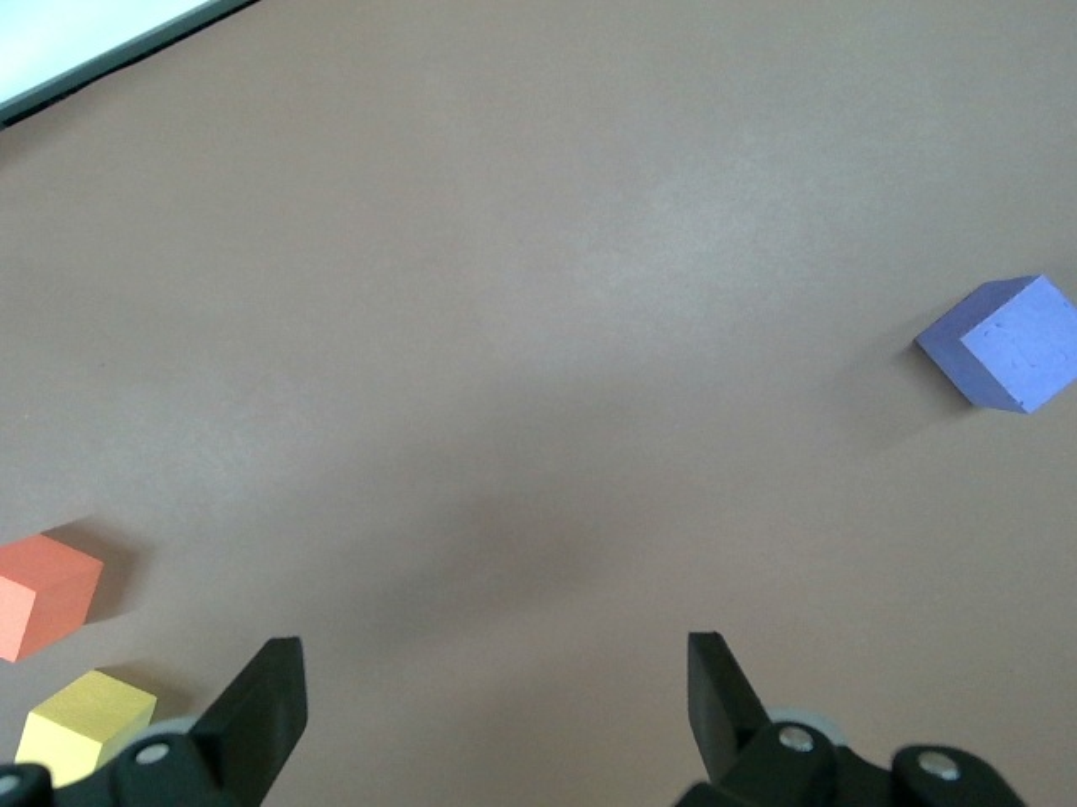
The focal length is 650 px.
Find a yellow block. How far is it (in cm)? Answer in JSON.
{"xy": [83, 723], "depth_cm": 47.5}
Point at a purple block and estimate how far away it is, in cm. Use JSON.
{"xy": [1010, 343], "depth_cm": 38.1}
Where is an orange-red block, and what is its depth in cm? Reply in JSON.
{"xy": [47, 590], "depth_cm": 46.6}
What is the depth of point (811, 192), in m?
0.437
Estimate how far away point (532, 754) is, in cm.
50.3
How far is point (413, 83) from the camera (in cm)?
45.3
